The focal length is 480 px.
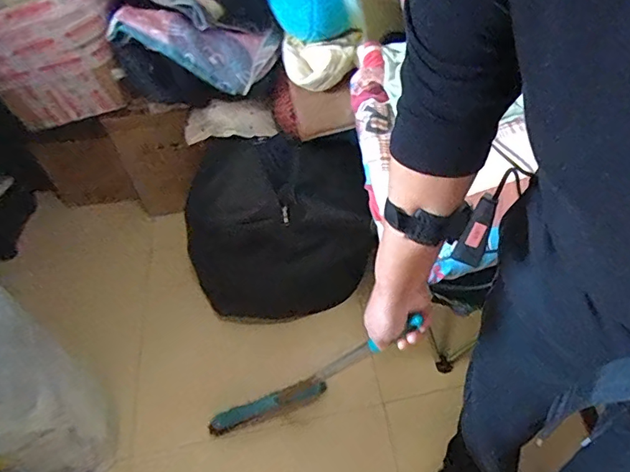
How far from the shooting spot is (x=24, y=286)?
1.42 m

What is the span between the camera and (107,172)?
1.57 m

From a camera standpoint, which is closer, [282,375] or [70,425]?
[70,425]

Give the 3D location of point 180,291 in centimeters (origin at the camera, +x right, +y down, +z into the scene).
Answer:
(-36.5, 15.2, 143.3)

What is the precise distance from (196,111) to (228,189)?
0.24m

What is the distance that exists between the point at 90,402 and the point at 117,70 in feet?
2.42

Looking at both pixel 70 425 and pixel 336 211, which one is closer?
pixel 70 425

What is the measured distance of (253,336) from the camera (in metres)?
1.35

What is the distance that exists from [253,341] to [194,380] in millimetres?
168

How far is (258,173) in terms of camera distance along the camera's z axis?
46.54 inches

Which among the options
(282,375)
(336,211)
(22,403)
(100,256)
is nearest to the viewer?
(22,403)

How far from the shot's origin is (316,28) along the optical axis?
1.16m

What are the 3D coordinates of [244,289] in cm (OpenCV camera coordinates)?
(-16.7, 12.9, 124.7)

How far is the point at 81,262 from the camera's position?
148.4cm

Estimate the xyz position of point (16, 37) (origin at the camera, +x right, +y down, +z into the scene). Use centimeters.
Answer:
(-63.6, -43.5, 112.3)

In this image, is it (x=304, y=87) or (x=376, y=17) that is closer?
(x=376, y=17)

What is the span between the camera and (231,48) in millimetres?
1166

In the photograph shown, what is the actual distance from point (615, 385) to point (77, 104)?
1.28 m

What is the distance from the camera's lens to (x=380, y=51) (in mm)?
978

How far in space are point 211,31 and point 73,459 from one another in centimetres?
97.1

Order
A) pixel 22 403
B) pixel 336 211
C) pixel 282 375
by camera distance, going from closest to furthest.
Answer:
pixel 22 403 < pixel 336 211 < pixel 282 375

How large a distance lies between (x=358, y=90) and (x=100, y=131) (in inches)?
35.48

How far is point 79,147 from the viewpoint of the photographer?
150.1 centimetres
